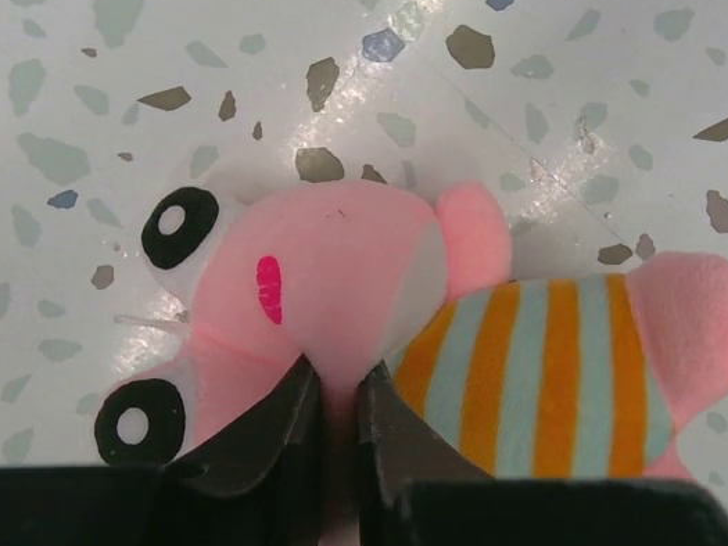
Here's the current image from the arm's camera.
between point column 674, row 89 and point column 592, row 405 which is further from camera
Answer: point column 674, row 89
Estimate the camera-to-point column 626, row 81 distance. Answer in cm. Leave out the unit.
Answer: 20.1
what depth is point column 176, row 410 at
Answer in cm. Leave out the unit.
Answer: 14.4
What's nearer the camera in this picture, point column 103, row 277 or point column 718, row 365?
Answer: point column 718, row 365
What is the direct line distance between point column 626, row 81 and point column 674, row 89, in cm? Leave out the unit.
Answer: 2.0
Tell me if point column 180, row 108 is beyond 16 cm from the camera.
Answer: Yes
